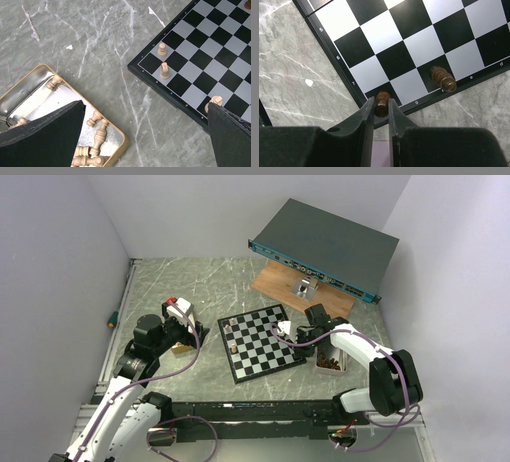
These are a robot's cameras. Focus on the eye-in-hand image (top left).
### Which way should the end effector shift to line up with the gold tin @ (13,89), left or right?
Left

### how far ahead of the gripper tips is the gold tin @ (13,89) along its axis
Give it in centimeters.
12.4 centimeters

